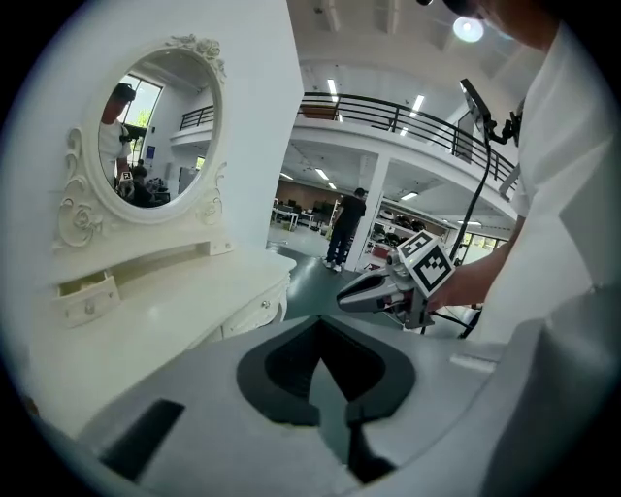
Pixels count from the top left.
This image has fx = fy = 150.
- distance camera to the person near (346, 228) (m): 2.69
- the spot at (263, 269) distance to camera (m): 0.62
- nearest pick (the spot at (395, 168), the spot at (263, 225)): spot at (263, 225)
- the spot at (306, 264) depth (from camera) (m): 2.74
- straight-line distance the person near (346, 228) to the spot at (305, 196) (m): 3.02
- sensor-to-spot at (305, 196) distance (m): 5.15
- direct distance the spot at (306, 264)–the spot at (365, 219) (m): 1.44
